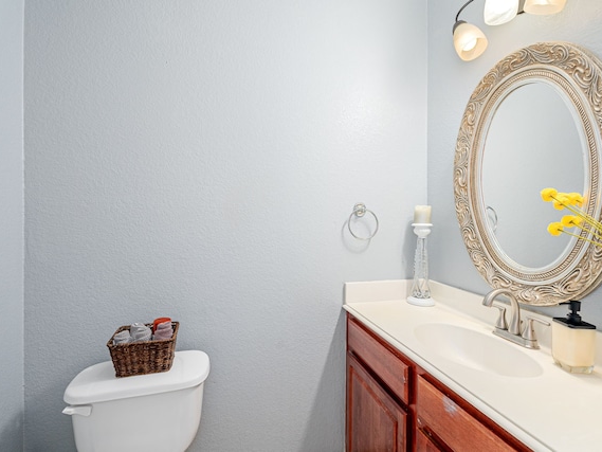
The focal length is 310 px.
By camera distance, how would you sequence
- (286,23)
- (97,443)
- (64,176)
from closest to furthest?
(97,443) → (64,176) → (286,23)

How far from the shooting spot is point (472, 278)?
139 cm

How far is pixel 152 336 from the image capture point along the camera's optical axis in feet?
3.95

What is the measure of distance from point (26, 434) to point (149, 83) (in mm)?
1527

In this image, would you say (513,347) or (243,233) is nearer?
(513,347)

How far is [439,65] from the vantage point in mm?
1592

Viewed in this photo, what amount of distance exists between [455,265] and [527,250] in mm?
372

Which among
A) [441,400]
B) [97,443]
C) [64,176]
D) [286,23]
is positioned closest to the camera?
[441,400]

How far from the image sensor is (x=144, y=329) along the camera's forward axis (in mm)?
1177

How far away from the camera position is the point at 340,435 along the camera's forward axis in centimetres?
158

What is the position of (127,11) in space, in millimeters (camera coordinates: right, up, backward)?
(-735, 909, -1307)

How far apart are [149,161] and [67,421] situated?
3.70ft

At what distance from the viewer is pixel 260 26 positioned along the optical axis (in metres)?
1.45

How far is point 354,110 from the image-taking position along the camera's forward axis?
5.20 ft

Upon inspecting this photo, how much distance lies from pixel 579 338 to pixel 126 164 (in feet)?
5.52

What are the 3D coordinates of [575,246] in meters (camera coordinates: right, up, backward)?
(0.86, -0.06, -0.98)

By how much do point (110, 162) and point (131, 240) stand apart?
341 mm

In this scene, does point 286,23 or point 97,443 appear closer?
point 97,443

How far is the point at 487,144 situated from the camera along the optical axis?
1.32 metres

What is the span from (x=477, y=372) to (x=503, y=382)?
0.06 metres

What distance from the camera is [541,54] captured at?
108 centimetres

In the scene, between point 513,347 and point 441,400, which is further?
point 513,347

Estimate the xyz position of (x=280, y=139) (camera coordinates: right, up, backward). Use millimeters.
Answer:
(-97, 416, -1488)
